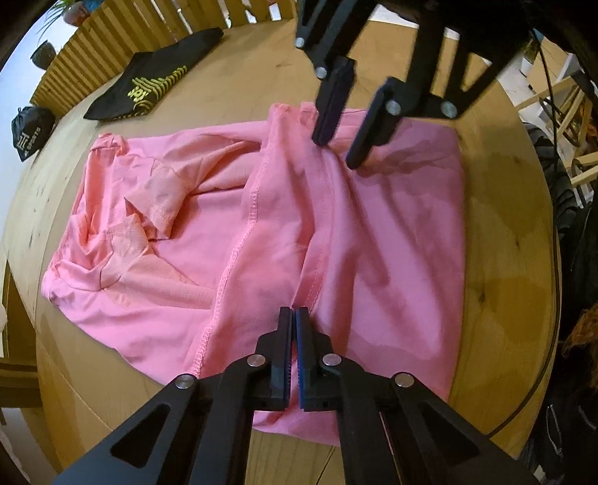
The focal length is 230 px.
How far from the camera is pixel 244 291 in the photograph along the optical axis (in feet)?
0.47

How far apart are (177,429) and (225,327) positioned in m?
0.09

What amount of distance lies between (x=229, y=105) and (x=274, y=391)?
277 mm

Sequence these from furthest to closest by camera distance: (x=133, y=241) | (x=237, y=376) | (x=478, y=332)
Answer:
(x=133, y=241) > (x=478, y=332) > (x=237, y=376)

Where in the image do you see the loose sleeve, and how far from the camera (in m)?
[163,197], 0.178 m

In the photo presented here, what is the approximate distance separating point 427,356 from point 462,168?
0.550 feet

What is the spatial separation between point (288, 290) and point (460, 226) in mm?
147

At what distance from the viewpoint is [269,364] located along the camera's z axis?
0.264 feet

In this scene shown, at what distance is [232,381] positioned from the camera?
2.64 inches

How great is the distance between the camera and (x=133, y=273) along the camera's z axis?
0.17 meters

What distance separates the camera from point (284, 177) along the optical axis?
174 mm

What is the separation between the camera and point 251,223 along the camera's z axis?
0.17 m

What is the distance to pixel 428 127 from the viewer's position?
0.598 ft

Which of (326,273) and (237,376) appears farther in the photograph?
(326,273)

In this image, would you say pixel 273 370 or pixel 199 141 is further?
pixel 199 141

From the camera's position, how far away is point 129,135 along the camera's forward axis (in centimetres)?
25.4

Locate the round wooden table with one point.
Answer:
(505, 261)

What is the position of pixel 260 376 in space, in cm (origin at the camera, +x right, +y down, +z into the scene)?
(-1.4, 5.0, 7.5)

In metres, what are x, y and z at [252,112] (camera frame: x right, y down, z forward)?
(-0.049, -0.141, 0.218)

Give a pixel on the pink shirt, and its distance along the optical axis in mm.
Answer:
(261,231), 164 mm
